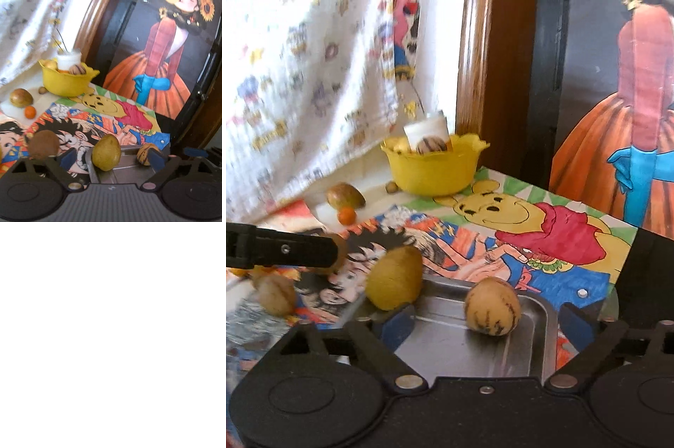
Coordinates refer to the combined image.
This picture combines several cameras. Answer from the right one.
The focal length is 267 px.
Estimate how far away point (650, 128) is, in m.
0.532
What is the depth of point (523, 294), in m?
0.267
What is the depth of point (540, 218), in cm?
45.5
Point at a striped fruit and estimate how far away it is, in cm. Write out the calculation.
Position in the image: (493, 305)
Opposite edges: (465, 297), (521, 316)
Size in the image = √((521 - 465)² + (316 - 297)²) = 59 px
Actual size ≈ 5.2 cm
Distance from the camera = focal length × actual size / size in the image = 267 × 5.2 / 59 = 23.5 cm
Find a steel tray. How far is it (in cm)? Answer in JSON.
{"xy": [533, 352], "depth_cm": 21.6}
